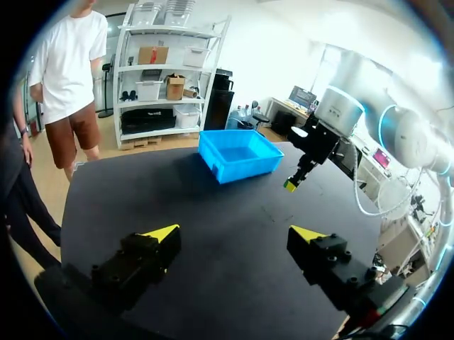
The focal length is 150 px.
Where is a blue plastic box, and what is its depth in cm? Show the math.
Location: (237, 155)
Opposite edges: (202, 157), (283, 154)
Size in pixels = √((283 - 202)² + (157 - 154)²) = 81 px
True size ≈ 25.6 cm
Depth = focal length · true size / size in pixels = 150 · 25.6 / 81 = 47.4 cm
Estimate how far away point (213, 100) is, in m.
1.817
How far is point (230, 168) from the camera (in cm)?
36.6
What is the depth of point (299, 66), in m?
2.346
